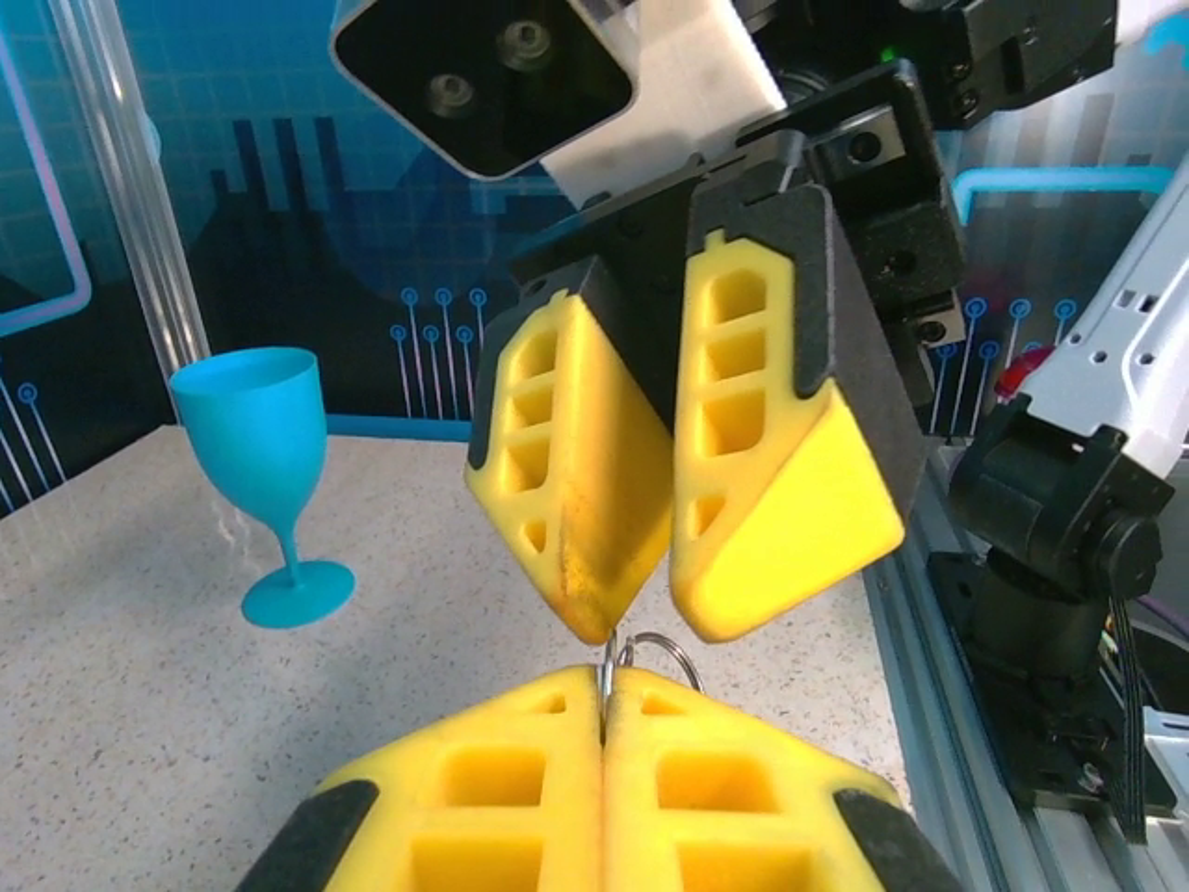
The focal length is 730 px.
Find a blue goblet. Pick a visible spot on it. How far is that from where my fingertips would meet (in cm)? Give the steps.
Where the fingertips would meet: at (604, 710), depth ≈ 9.3 cm
Blue goblet: at (249, 404), depth ≈ 39.8 cm
Ahead = object depth - fingertip depth = 39.8 - 9.3 = 30.5 cm
Right of the fingertips ≈ -19.2 cm
Down from the fingertips ≈ -5.7 cm
Straight-line distance = √(ahead² + right² + down²) = √(30.5² + (-19.2)² + (-5.7)²) = 36.5 cm
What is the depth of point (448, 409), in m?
0.785
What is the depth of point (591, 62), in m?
0.120
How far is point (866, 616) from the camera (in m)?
0.457
